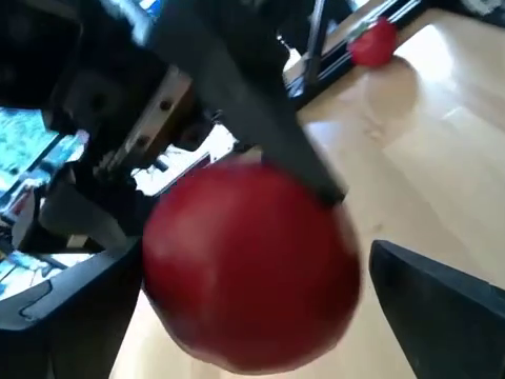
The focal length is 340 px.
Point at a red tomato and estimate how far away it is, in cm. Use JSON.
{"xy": [251, 263], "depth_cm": 7.9}
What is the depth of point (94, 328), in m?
0.073
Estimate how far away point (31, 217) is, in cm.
16.4
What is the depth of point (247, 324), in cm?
8.0
